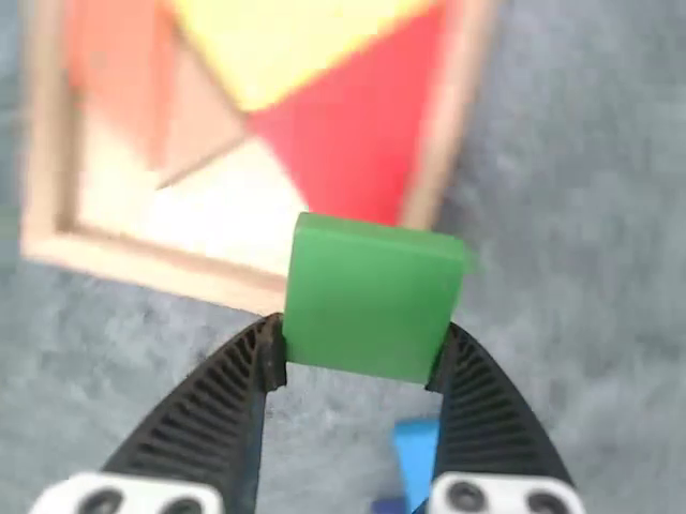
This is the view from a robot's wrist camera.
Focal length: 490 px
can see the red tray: No.
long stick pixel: No long stick in view.
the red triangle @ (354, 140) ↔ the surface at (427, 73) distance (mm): 28
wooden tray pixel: (130, 269)
